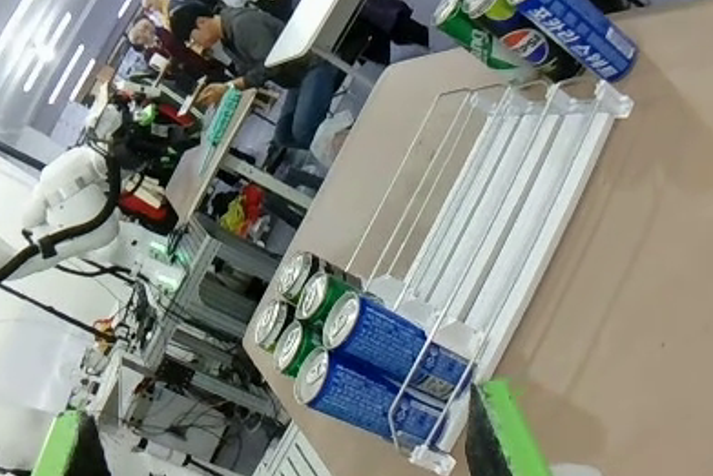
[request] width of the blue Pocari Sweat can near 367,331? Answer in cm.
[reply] 5.0 centimetres
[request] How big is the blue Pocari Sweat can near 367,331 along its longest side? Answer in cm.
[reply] 13.3 centimetres
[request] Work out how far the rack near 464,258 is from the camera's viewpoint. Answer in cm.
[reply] 67.9 centimetres
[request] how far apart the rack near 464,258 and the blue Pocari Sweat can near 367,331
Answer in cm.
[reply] 19.5 centimetres
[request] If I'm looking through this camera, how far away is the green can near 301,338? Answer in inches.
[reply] 23.8 inches
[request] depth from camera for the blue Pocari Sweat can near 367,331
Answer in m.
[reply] 0.530 metres
